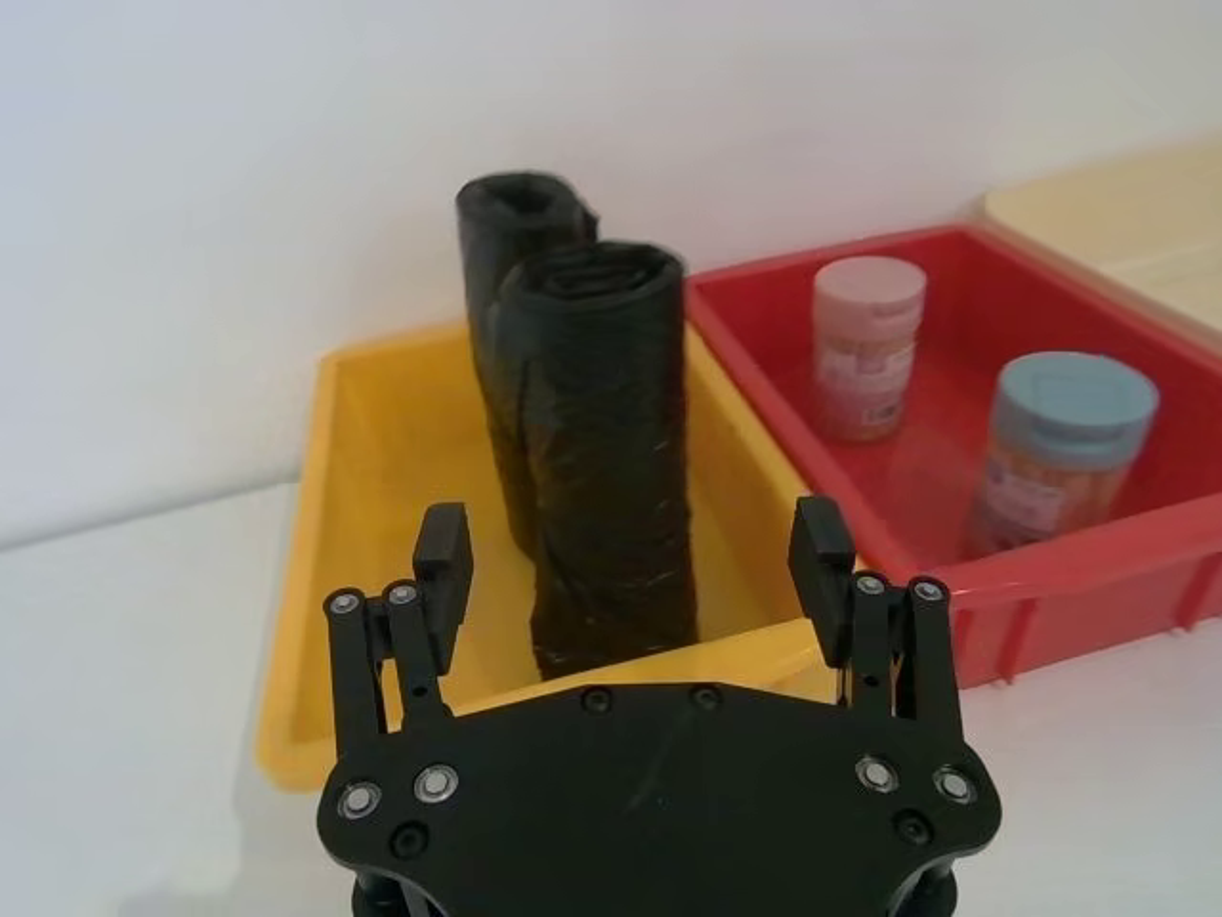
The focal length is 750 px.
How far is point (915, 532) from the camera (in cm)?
35.2
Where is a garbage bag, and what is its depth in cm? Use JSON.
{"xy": [587, 316], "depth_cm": 18.6}
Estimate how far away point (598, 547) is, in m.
0.236
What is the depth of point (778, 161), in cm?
40.1
